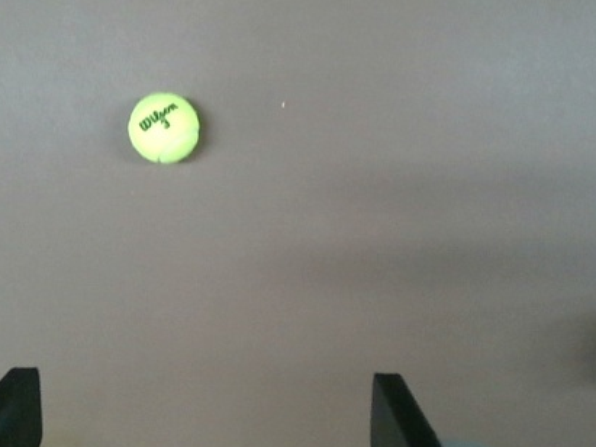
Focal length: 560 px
the spot at pixel <419, 430> depth from viewpoint ... 12.6 cm
depth at the spot at pixel <315, 235> ... 60.7 cm
camera range to the spot at pixel <532, 267> ... 63.6 cm
estimated depth of the spot at pixel <199, 343> ... 61.4 cm
line length the spot at pixel <109, 52> to the spot at pixel <532, 267> ... 50.5 cm
the spot at pixel <109, 173> depth estimate ... 57.5 cm
